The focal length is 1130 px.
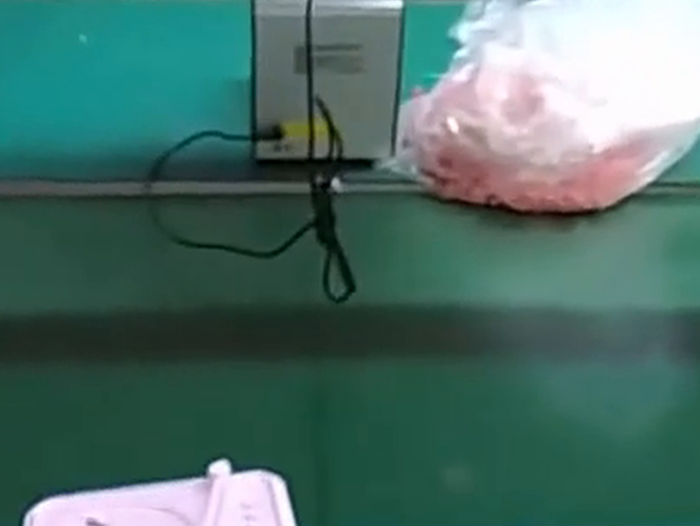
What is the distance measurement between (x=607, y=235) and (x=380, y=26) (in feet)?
0.852

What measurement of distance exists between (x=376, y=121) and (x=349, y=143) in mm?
30

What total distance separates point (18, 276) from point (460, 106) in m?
0.399

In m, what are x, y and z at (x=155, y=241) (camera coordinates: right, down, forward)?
(-0.165, -0.018, 0.954)

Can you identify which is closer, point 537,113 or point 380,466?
point 380,466

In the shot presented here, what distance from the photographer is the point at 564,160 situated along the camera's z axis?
918mm

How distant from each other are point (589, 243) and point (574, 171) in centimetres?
6.2

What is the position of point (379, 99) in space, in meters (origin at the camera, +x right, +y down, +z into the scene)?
(0.025, -0.139, 0.965)

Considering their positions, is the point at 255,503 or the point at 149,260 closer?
the point at 255,503

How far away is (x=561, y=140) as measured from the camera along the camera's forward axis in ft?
3.043

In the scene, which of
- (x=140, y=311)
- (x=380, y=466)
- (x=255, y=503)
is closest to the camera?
(x=255, y=503)

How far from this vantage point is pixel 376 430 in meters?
0.774

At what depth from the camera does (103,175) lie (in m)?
1.220

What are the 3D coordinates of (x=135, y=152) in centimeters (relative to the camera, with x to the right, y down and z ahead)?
(-22.9, -11.7, 120.7)

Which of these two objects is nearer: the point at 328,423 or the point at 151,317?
the point at 328,423

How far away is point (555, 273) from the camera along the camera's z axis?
38.18 inches

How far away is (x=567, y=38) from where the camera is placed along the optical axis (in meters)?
0.936

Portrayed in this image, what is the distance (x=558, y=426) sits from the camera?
2.615 feet

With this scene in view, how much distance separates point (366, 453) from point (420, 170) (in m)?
0.324

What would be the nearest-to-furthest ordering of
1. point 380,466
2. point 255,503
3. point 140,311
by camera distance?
point 255,503, point 380,466, point 140,311

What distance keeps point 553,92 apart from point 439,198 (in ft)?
0.429

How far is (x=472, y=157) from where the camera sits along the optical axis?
967mm

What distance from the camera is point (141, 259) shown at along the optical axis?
0.949m
